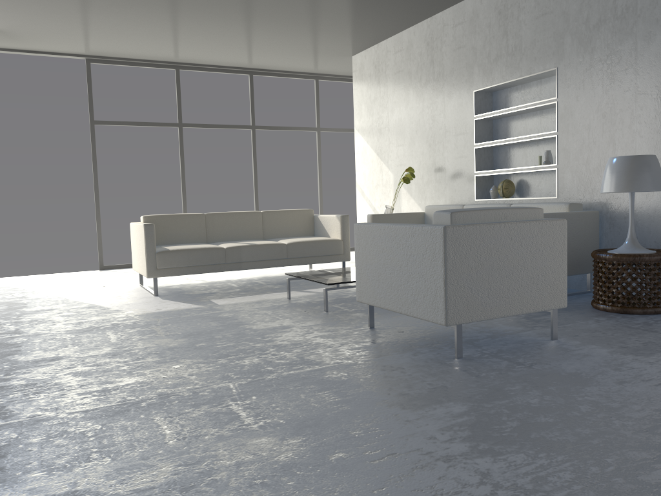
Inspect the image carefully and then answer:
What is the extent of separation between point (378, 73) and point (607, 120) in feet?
10.2

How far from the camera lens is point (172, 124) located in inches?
280

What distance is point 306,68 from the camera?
761cm

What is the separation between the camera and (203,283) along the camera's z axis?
17.6ft

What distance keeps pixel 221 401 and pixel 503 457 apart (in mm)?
1016

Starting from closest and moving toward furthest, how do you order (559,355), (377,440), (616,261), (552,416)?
(377,440) < (552,416) < (559,355) < (616,261)

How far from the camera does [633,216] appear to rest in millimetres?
3479

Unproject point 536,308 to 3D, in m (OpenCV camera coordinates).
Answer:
(0.98, 0.29, 2.72)

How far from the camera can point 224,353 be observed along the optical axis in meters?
2.77

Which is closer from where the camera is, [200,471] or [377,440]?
[200,471]

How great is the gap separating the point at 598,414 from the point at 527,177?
3.41 meters

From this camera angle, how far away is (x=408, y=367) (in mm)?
2439

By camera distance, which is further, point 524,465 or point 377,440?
point 377,440

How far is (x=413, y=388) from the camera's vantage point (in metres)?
2.16

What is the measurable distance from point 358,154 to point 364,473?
5843 millimetres

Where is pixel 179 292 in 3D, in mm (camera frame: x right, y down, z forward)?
(-1275, 374, 4841)

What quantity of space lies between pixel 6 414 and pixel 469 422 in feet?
5.25

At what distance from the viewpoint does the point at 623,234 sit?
3.93 meters

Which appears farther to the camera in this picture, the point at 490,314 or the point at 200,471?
the point at 490,314

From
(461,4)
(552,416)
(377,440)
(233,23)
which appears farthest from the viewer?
(233,23)

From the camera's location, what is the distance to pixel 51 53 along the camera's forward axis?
643 cm

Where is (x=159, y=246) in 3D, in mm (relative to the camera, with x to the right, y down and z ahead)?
(-1504, -14, 5042)

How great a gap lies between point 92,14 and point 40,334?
3291 millimetres
